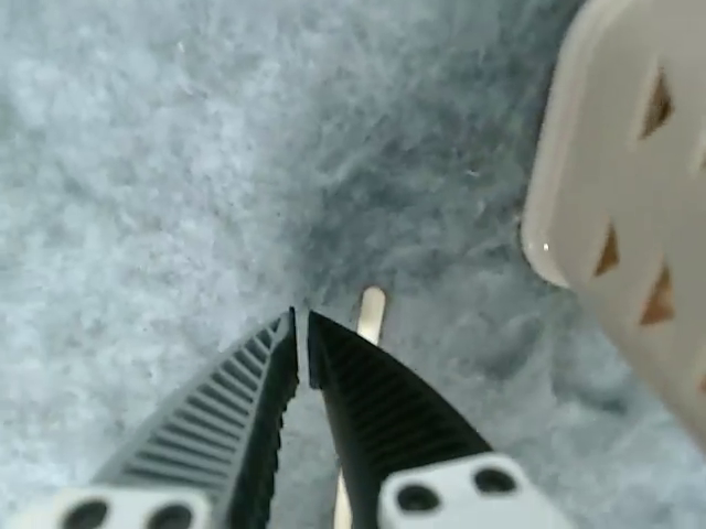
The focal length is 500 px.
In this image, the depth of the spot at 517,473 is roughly 0.08 m.
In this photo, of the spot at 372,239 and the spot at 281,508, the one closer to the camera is the spot at 372,239.
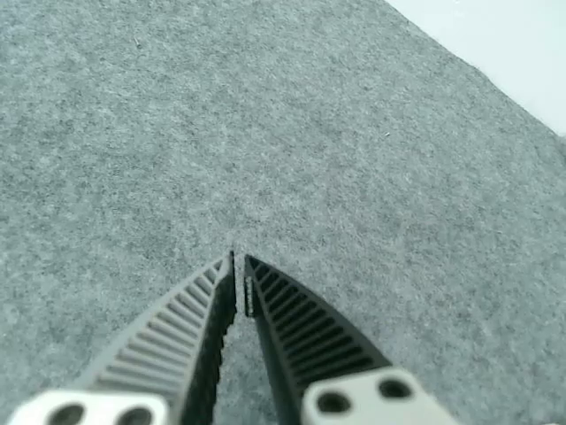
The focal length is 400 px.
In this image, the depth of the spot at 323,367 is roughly 0.08 m.
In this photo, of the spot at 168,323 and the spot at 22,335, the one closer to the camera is the spot at 168,323.
